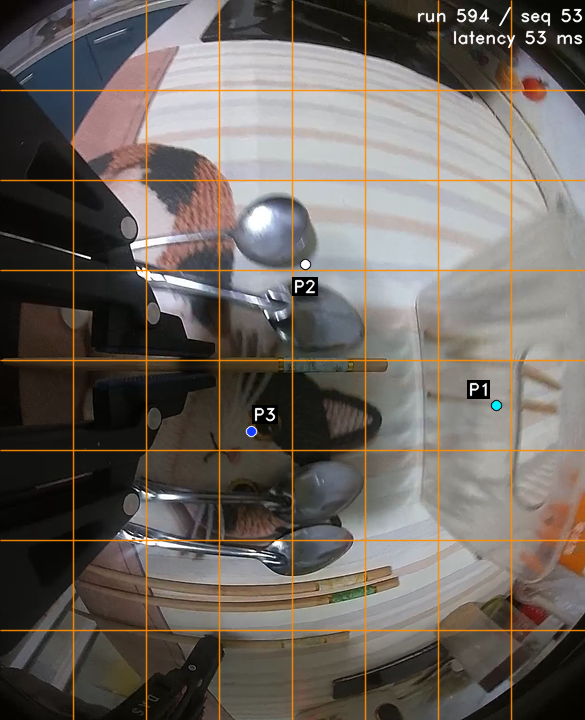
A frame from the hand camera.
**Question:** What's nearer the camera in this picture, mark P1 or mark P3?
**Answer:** mark P1

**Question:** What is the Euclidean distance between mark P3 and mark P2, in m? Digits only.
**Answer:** 0.094

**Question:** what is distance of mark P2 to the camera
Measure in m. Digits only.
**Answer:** 0.145

